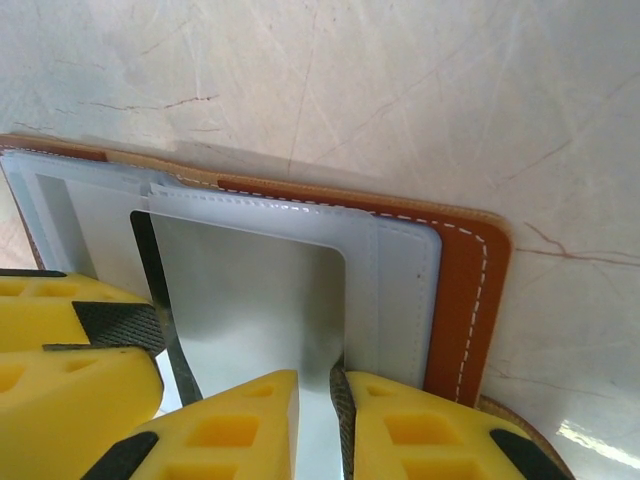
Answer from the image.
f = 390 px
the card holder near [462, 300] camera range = 7 centimetres
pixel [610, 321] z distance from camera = 6 centimetres
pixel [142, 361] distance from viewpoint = 9 centimetres
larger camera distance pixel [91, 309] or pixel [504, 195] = pixel [91, 309]
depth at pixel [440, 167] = 6 centimetres
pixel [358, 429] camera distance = 6 centimetres
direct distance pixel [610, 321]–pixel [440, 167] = 4 centimetres
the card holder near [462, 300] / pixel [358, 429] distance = 3 centimetres
